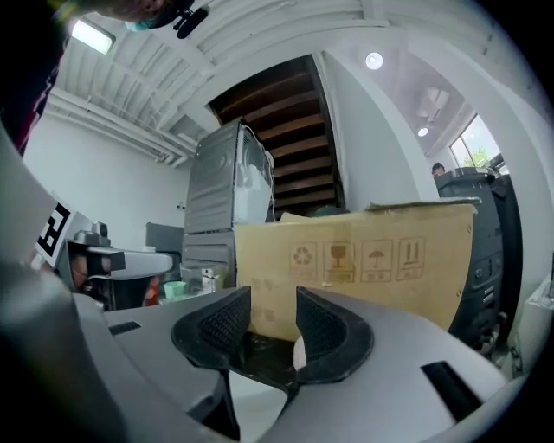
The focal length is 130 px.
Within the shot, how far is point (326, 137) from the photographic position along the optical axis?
1.387m

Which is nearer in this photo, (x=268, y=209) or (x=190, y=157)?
(x=268, y=209)

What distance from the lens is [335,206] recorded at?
2.045m

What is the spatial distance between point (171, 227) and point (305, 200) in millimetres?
2185

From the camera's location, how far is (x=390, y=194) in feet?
1.734

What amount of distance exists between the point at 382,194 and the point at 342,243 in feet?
2.293

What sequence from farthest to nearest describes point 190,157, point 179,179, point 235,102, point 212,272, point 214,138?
point 179,179 → point 190,157 → point 235,102 → point 214,138 → point 212,272

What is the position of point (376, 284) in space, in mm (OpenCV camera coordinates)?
(156, 100, 165)

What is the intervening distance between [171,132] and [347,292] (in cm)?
264.5

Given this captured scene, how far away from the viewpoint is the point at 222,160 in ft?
2.539

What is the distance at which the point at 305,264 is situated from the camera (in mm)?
220

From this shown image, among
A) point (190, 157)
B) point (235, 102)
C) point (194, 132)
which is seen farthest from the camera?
point (190, 157)

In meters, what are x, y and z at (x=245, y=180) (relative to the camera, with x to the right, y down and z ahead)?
(-0.199, -0.257, 0.797)

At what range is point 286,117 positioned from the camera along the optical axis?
133.0cm

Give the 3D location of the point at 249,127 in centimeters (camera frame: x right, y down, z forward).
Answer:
(-20.7, -71.7, 86.9)

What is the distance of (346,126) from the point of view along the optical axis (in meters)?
1.023

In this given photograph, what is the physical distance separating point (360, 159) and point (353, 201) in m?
0.655

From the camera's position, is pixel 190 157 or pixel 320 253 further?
pixel 190 157

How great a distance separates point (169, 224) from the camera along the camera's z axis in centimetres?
183.9

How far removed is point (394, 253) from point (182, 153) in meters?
2.525

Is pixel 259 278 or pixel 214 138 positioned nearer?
pixel 259 278

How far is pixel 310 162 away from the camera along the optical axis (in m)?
1.687

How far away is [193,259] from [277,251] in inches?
29.80
